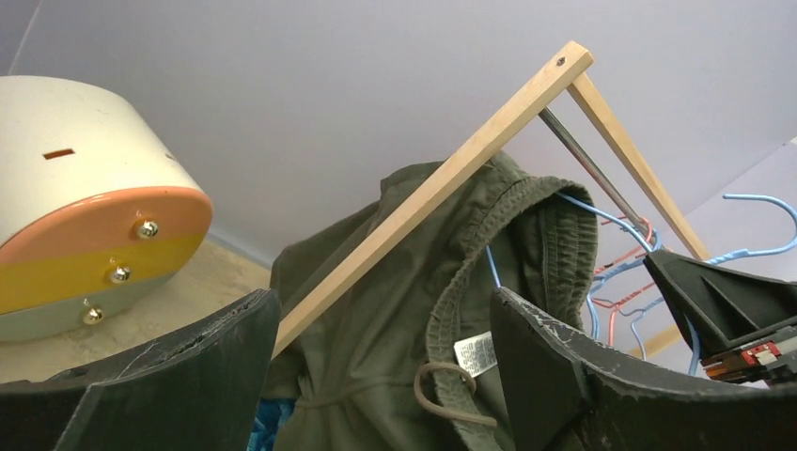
Along the approach vector, what's the offset from the TCP to the wooden rack post at pixel x=560, y=75?
[A] 4 inches
[B] 8 inches
[B]
Give the horizontal offset in the image from the fingertips to the wooden rack post at pixel x=560, y=75.
[A] 5 inches to the right
[B] 5 inches to the left
[A]
